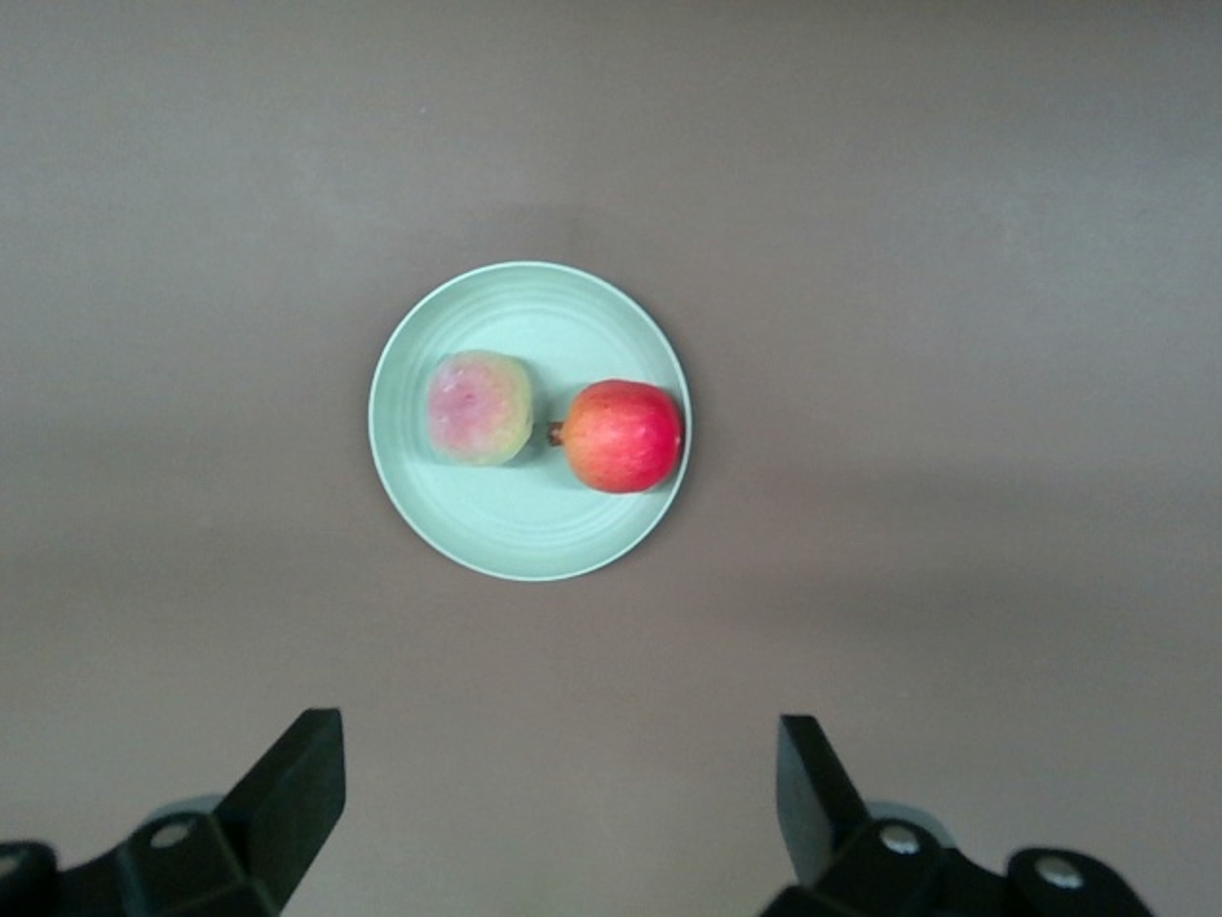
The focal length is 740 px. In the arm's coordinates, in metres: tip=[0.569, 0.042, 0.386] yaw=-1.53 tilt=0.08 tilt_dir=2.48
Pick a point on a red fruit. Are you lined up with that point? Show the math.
Red fruit: at (621, 430)
Where the gripper would land: (619, 467)
Offset right in the picture ≈ 0.001 m
Offset up in the picture ≈ 0.024 m
Picture right, in the arm's axes = (cos(yaw), sin(yaw)) = (cos(-1.53), sin(-1.53)) = (0.041, -0.999)
Picture up, in the arm's axes = (-sin(yaw), cos(yaw)) = (0.999, 0.041)
Move = offset right × picture right + offset up × picture up = 0.001 × (0.041, -0.999) + 0.024 × (0.999, 0.041) = (0.024, 0.000) m
Goal = tip + move = (0.569, 0.042) + (0.024, 0.000) = (0.593, 0.042) m
Distance to move = √(0.024² + 0.000²) = 0.024 m
Lined up (within 0.02 m)? 0.024 ≥ 0.02, so no
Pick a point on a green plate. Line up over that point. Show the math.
Green plate: at (520, 520)
Where the gripper would land: (619, 467)
Offset right in the picture ≈ -0.077 m
Offset up in the picture ≈ -0.053 m
Picture right, in the arm's axes = (cos(yaw), sin(yaw)) = (cos(-1.53), sin(-1.53)) = (0.041, -0.999)
Picture up, in the arm's axes = (-sin(yaw), cos(yaw)) = (0.999, 0.041)
Move = offset right × picture right + offset up × picture up = -0.077 × (0.041, -0.999) + (-0.053) × (0.999, 0.041) = (-0.056, 0.075) m
Goal = tip + move = (0.569, 0.042) + (-0.056, 0.075) = (0.513, 0.117) m
Distance to move = √((-0.056)² + 0.075²) = 0.094 m
Lined up before the move (within 0.02 m)? 0.094 ≥ 0.02, so no
